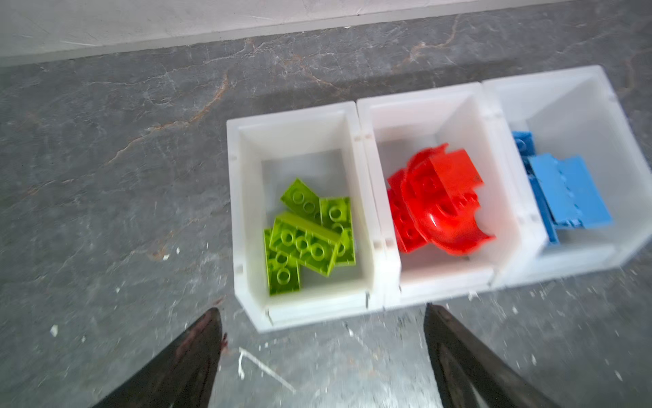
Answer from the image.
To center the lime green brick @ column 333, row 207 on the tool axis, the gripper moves 0.011 metres right and 0.027 metres down.
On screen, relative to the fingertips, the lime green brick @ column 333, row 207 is higher.
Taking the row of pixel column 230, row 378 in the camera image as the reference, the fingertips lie above it.
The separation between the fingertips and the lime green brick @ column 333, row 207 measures 0.141 metres.
